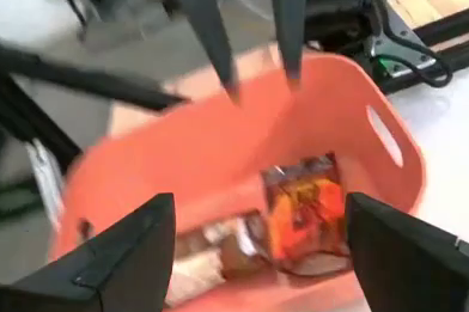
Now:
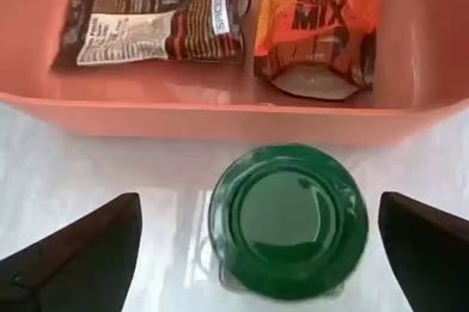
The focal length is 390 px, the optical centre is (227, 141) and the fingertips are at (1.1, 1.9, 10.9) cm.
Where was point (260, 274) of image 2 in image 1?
out of view
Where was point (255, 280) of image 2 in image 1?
out of view
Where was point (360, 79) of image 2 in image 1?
[346, 251]
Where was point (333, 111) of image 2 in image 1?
[335, 281]
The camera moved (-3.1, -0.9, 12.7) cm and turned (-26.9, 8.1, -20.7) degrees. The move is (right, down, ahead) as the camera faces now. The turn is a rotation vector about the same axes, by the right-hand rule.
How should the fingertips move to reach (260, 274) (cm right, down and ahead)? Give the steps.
Match in image 1: out of view, so can't triangulate
Depth by eye: about 9.9 cm
Right of the camera = (x - centre x) * depth / focal length = (260 - 227) * 9.9 / 390 = 0.8 cm
Down from the camera = (y - centre y) * depth / focal length = (274 - 141) * 9.9 / 390 = 3.4 cm
Offset = (right, down, depth) - fingertips = (0.8, 3.4, 9.9) - (1.1, 1.9, 10.9) = (-0.3, 1.5, -1.0) cm
If I closed now, would that point be between the fingertips? maybe
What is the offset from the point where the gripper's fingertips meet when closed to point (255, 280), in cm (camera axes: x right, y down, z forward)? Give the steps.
Match in image 1: out of view, so can't triangulate
Depth by eye: about 9.9 cm
Right of the camera = (x - centre x) * depth / focal length = (255 - 227) * 9.9 / 390 = 0.7 cm
Down from the camera = (y - centre y) * depth / focal length = (280 - 141) * 9.9 / 390 = 3.5 cm
Offset = (right, down, depth) - fingertips = (0.7, 3.5, 9.9) - (1.1, 1.9, 10.9) = (-0.4, 1.6, -1.0) cm
If I closed now, would that point be between the fingertips? maybe
